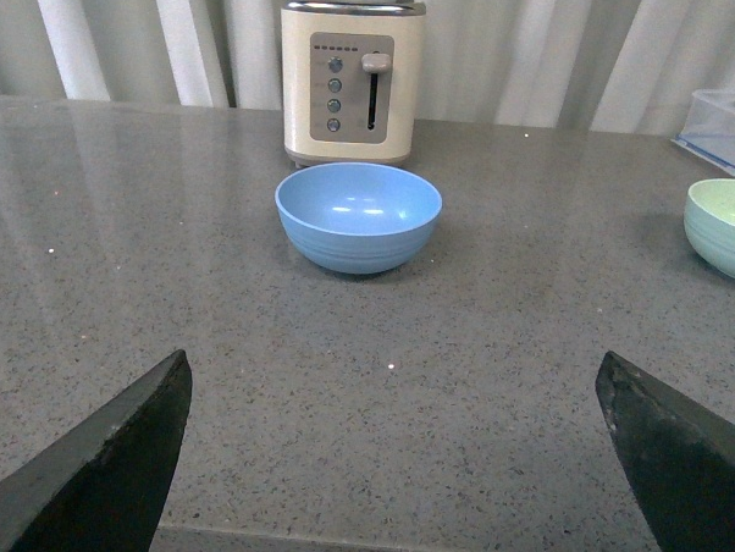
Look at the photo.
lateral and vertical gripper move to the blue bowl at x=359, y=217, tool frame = Right: 0.3 inches and down: 4.8 inches.
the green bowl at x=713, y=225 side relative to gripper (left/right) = Right.
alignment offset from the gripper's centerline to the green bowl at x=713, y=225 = Right: 11.4 inches and down: 3.8 inches.
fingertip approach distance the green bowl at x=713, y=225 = 10.8 inches.
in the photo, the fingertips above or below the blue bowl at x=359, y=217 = Below.
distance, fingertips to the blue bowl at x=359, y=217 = 14.4 inches.
